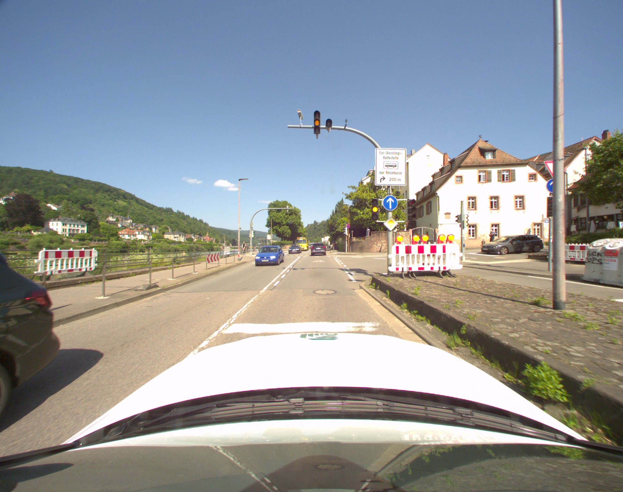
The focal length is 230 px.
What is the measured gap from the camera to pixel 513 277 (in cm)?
936

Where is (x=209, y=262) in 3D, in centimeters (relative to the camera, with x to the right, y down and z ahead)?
(-775, 132, 1692)

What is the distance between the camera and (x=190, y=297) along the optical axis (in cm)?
698

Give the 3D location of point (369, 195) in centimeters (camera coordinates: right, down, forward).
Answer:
(707, -644, 3091)

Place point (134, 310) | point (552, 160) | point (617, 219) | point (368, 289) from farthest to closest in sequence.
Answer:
point (617, 219), point (368, 289), point (134, 310), point (552, 160)

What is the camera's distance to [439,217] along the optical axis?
26.9 metres

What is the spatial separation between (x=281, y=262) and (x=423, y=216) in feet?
75.1

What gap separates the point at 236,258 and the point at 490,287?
20207 millimetres

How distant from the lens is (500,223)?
86.0 feet

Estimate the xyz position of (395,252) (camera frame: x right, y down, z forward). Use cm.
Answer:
(256, 25, 748)

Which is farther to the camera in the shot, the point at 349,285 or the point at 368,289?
the point at 349,285

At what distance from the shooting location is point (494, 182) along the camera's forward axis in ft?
86.7

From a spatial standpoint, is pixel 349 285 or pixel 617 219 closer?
pixel 349 285

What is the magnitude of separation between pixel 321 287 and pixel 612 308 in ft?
20.5

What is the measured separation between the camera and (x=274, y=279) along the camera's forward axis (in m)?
9.86

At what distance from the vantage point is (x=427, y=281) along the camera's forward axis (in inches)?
258

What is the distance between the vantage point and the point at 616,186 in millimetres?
13833

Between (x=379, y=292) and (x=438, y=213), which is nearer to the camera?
(x=379, y=292)

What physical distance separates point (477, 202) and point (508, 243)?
1009cm

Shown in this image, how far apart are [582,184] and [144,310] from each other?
24.7 m

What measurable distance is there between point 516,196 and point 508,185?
1.43 metres

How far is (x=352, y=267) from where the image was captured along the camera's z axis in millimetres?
13434

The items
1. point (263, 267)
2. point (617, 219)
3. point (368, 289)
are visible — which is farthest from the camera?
point (617, 219)
